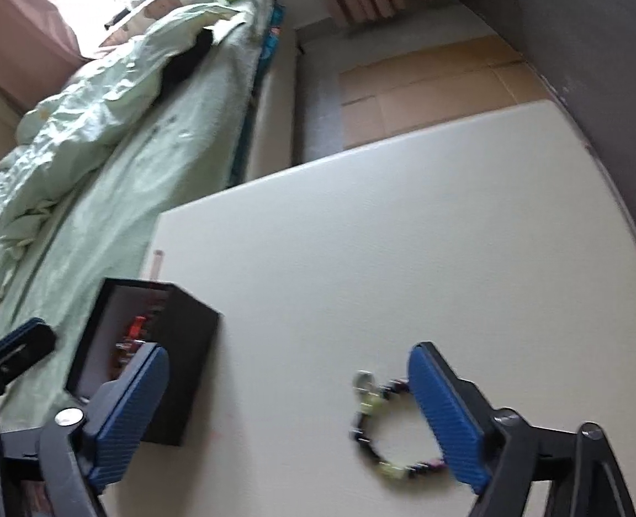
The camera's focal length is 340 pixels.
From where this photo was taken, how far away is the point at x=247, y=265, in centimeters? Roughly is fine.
28
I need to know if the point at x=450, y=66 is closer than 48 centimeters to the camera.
no
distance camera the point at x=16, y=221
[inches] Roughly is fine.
26
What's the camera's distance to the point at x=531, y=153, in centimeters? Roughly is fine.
21
